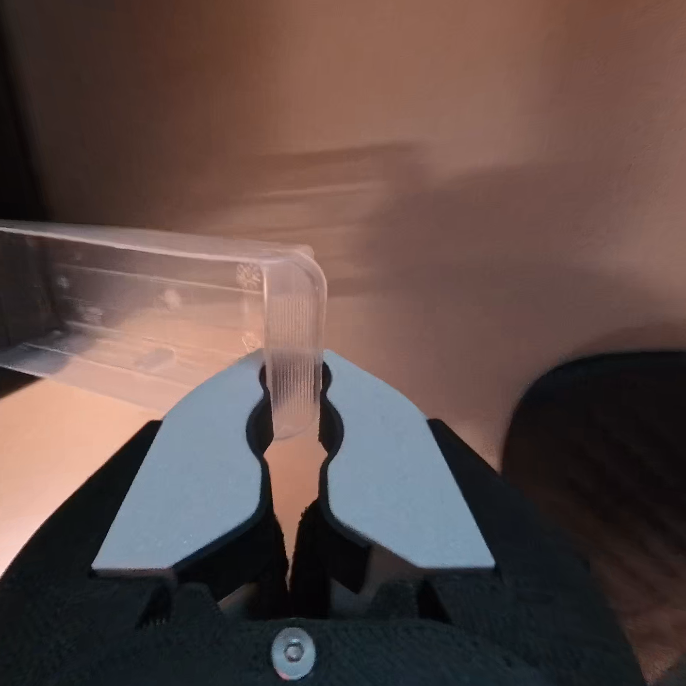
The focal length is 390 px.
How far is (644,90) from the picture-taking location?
0.206 meters

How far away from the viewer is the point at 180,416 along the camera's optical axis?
3.53 inches

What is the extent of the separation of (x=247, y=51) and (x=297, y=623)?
8.57 inches

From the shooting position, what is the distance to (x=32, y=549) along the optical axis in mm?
56

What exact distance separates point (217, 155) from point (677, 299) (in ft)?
0.806

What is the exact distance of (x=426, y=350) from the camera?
223mm

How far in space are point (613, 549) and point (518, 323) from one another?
0.495 feet

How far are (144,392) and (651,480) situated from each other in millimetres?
271

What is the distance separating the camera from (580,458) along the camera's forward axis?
22.7cm

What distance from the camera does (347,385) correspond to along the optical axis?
107 millimetres

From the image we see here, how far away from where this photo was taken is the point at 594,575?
0.245 m

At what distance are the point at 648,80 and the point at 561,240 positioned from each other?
0.071 metres

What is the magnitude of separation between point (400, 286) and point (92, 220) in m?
0.160

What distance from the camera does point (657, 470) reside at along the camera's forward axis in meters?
0.233

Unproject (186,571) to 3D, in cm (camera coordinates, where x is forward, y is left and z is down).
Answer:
(5.7, 2.5, 3.7)

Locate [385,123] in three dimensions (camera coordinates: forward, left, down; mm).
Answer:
(197, -17, -99)

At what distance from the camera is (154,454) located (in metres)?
0.078

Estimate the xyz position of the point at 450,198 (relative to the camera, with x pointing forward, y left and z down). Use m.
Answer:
(0.207, -0.050, -0.068)
